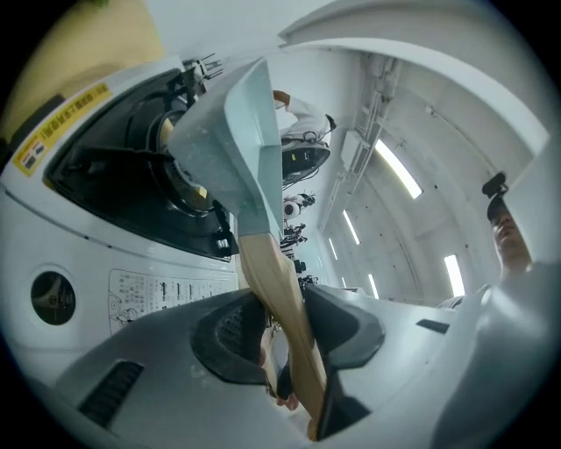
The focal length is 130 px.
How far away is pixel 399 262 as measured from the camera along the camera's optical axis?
267.0cm

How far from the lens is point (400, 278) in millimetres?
2665

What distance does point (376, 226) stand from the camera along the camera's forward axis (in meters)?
3.440

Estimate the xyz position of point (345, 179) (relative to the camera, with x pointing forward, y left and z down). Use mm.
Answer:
(3491, -1827, -1241)

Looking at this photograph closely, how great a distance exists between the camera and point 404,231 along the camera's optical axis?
7.535ft

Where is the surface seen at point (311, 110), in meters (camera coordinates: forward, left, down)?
(0.761, -0.208, -0.789)

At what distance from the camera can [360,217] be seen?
13.726 ft

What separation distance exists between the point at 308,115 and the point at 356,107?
8.629 feet

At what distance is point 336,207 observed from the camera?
15.778ft

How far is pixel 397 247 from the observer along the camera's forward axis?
268.6cm

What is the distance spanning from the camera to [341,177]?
139.19 inches

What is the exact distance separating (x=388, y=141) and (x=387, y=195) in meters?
1.221

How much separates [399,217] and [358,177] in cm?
140.2

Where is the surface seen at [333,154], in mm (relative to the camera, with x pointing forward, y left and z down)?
(3274, -1411, -1863)

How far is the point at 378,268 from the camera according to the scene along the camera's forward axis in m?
3.652
